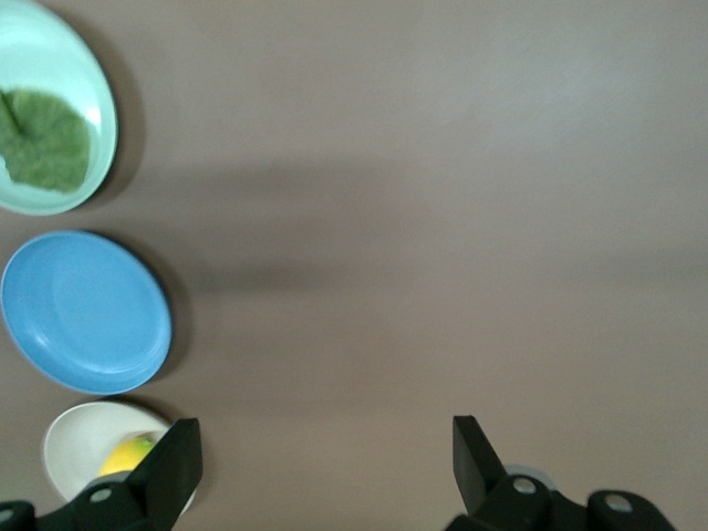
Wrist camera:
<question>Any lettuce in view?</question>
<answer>yes</answer>
